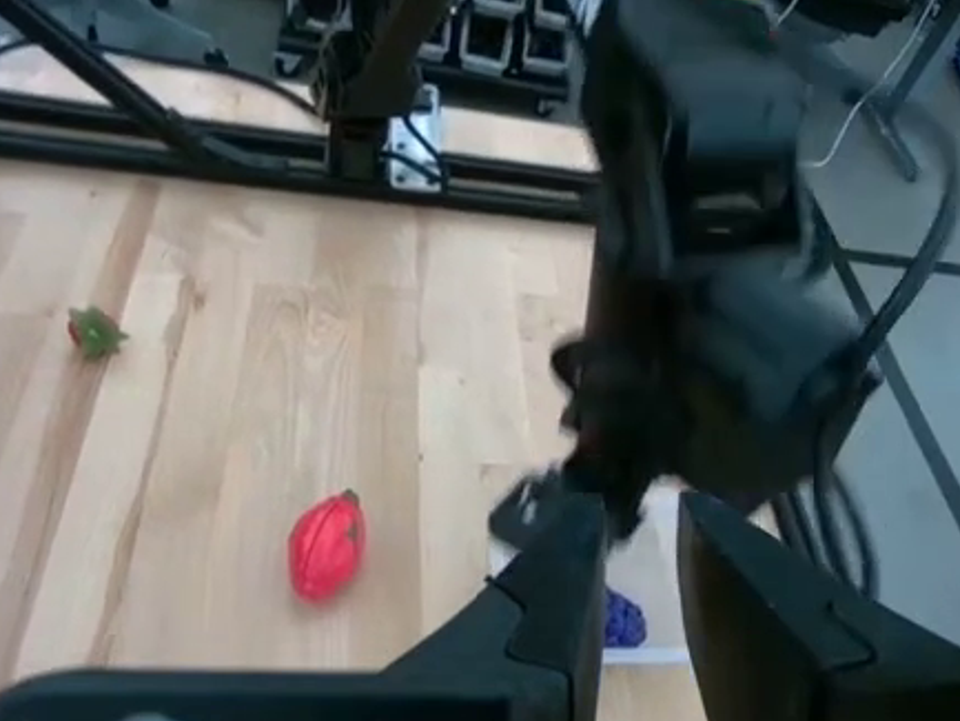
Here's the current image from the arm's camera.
(1) how far to strafe and how far to raise or lower to aim at the red tomato at pixel (331, 529)
Measure in m. Format: JSON Count right and down as positive.
Solution: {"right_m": -0.167, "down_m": 0.189}
(2) What depth does the camera see the red tomato at pixel (331, 529) at? Measure in m. Format: JSON
Solution: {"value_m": 0.469}
